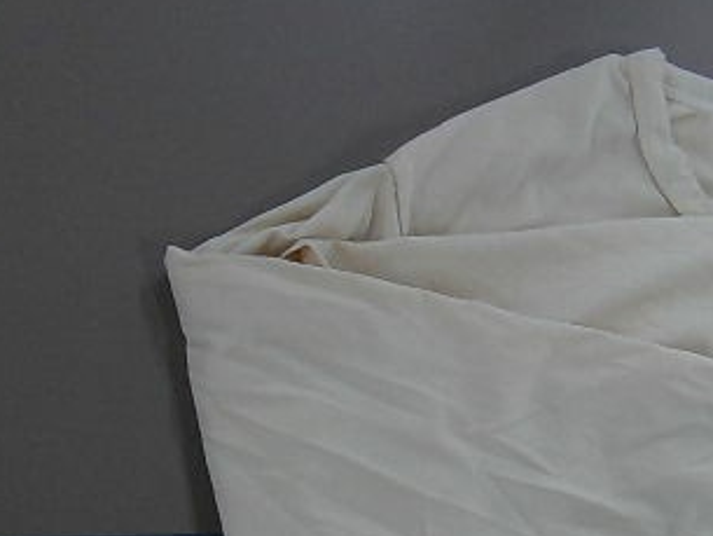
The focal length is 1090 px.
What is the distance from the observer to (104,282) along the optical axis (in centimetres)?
34.7

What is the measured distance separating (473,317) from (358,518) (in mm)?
80

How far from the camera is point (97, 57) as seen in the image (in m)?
0.374

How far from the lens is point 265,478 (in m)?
0.333

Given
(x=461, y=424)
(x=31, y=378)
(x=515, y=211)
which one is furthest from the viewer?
(x=515, y=211)

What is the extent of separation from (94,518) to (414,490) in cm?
9.8

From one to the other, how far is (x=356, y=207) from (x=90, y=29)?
0.341 feet

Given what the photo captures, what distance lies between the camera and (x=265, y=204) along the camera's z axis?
0.374 meters

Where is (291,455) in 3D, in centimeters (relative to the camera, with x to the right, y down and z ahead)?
(-2.0, 5.8, 33.6)

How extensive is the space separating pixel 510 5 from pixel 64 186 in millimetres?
187

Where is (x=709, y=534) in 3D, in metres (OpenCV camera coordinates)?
(0.126, 0.095, 0.373)

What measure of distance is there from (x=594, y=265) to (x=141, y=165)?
16.1 cm

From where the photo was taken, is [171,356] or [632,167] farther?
[632,167]

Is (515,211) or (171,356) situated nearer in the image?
(171,356)

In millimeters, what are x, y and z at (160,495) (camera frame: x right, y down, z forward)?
(-59, 68, 329)

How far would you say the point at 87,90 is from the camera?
369 mm

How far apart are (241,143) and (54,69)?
0.063 meters

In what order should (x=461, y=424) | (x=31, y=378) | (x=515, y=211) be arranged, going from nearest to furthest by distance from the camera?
(x=31, y=378) < (x=461, y=424) < (x=515, y=211)

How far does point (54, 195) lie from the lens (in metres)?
0.353

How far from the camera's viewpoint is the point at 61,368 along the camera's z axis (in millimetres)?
334

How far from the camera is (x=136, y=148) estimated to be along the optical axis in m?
0.367

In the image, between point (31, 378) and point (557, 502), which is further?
point (557, 502)

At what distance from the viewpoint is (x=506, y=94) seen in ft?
1.375
